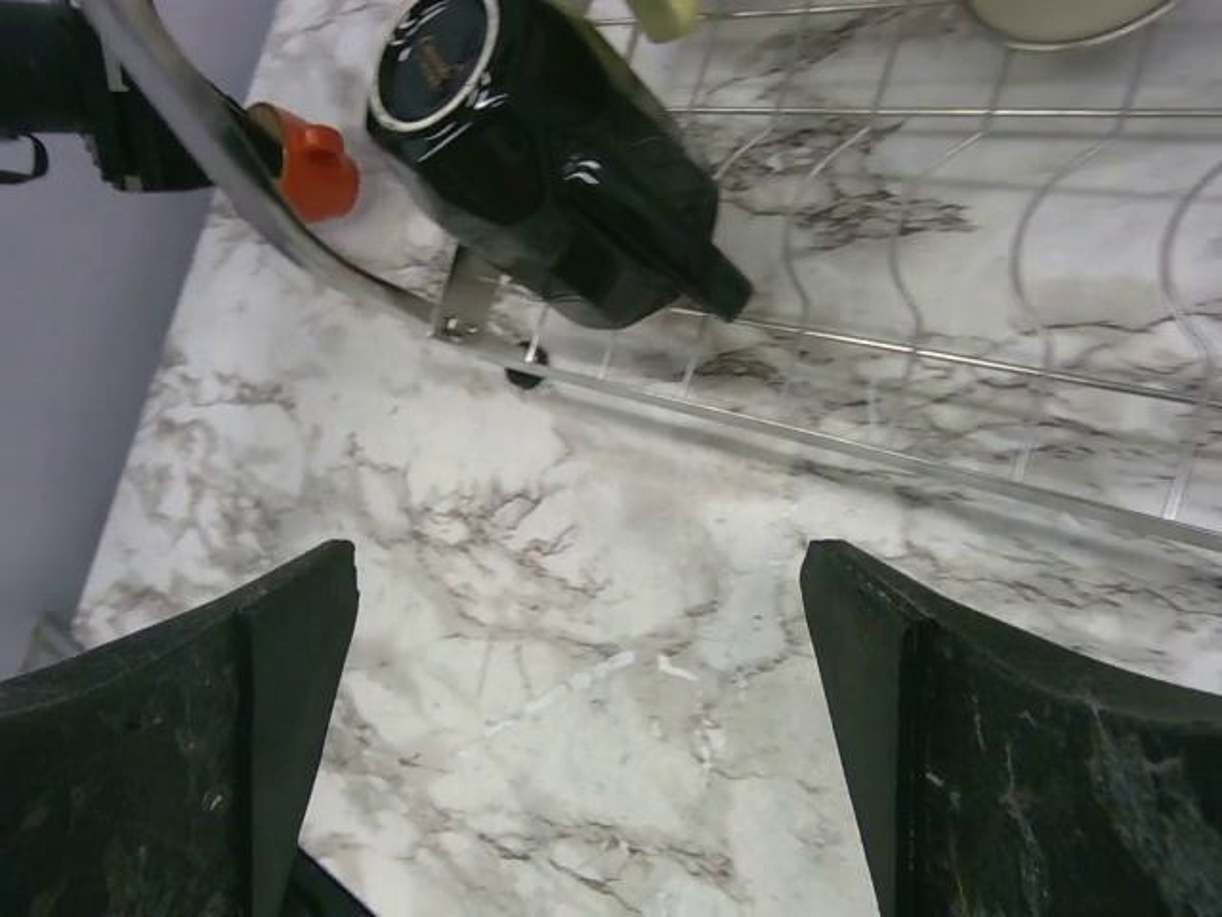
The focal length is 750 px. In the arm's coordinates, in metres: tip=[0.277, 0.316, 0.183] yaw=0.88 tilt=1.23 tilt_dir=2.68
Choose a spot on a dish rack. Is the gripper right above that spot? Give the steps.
Dish rack: at (1079, 411)
Where the gripper would land: (824, 610)
Error right in the picture ≈ 0.095 m
Error up in the picture ≈ 0.061 m
Picture right, in the arm's axes = (cos(yaw), sin(yaw)) = (cos(0.88), sin(0.88)) = (0.637, 0.771)
Picture up, in the arm's axes = (-sin(yaw), cos(yaw)) = (-0.771, 0.637)
Move = error right × picture right + error up × picture up = 0.095 × (0.637, 0.771) + 0.061 × (-0.771, 0.637) = (0.013, 0.112) m
New position = tip + move = (0.277, 0.316) + (0.013, 0.112) = (0.290, 0.428) m
Length of the move = √(0.013² + 0.112²) = 0.113 m
Lined up (within 0.02 m)? 0.113 ≥ 0.02, so no
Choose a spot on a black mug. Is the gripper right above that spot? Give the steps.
Black mug: at (531, 144)
Where the gripper would land: (824, 610)
Error right in the picture ≈ -0.026 m
Error up in the picture ≈ 0.118 m
Picture right, in the arm's axes = (cos(yaw), sin(yaw)) = (cos(0.88), sin(0.88)) = (0.637, 0.771)
Picture up, in the arm's axes = (-sin(yaw), cos(yaw)) = (-0.771, 0.637)
Move = error right × picture right + error up × picture up = -0.026 × (0.637, 0.771) + 0.118 × (-0.771, 0.637) = (-0.108, 0.055) m
New position = tip + move = (0.277, 0.316) + (-0.108, 0.055) = (0.169, 0.371) m
Length of the move = √((-0.108)² + 0.055²) = 0.121 m
Lined up (within 0.02 m)? 0.121 ≥ 0.02, so no
